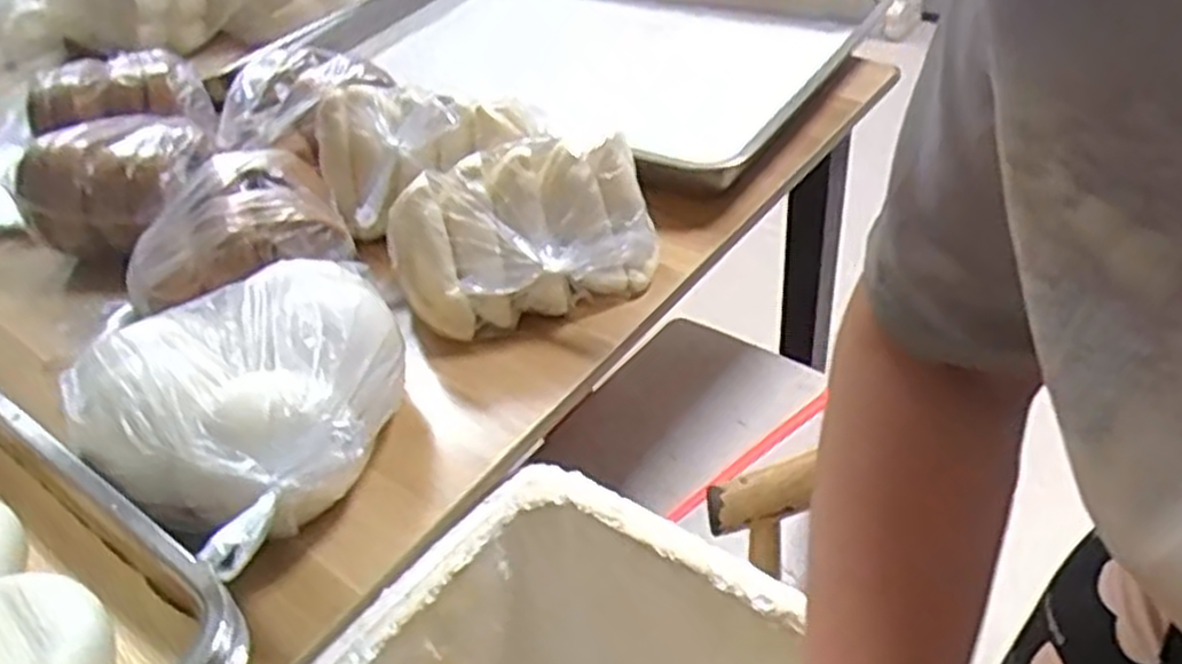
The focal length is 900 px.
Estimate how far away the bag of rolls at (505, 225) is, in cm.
66.1
